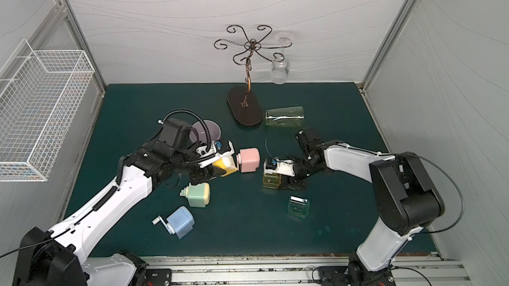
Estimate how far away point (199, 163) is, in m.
0.687
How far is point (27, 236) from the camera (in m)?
0.415
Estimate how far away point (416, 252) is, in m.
0.811
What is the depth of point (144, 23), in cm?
105.4
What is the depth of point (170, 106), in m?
1.162
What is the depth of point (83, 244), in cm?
42.4
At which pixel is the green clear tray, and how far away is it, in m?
(298, 206), 0.891 m
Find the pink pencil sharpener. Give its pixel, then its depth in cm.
(249, 159), 91.4 cm
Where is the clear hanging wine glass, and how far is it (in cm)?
(278, 67), 99.8 cm
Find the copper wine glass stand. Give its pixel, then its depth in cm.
(245, 107), 114.8 cm
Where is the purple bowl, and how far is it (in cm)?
(197, 129), 101.4 cm
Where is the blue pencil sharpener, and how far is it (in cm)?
(180, 222), 78.2 cm
